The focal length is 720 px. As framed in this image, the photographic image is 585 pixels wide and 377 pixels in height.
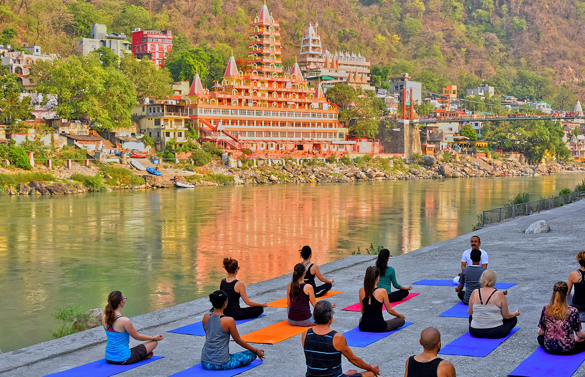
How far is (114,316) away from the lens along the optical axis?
8117 millimetres

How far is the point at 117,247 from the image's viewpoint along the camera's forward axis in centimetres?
2721

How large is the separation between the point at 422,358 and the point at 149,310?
11337mm

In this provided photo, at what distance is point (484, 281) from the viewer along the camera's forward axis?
842cm

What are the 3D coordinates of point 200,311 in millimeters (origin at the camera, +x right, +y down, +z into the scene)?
(-1404, 1882, 10983)

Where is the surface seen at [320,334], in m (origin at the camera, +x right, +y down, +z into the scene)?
(0.27, 1.39, 6.85)

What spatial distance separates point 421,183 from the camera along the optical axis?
7267 cm

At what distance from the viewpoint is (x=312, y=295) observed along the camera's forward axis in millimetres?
9649

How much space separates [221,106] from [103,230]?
46.9 metres

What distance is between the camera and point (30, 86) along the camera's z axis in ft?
259

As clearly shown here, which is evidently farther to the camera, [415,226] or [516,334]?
[415,226]

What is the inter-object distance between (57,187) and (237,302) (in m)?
46.8

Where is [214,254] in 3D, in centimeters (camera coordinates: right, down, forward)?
(-277, 234, 2547)

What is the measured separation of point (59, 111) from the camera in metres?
65.6

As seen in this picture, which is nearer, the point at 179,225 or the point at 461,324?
the point at 461,324

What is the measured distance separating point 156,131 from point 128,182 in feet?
46.2

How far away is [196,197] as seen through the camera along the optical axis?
5144 cm

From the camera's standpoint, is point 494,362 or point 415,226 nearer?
point 494,362

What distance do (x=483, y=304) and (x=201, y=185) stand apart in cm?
5666

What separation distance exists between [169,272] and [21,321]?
6.58 m

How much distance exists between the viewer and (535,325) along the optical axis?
9227 millimetres

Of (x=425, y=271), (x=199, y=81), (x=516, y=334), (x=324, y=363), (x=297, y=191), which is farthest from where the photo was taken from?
(x=199, y=81)

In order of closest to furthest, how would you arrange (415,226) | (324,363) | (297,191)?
(324,363), (415,226), (297,191)
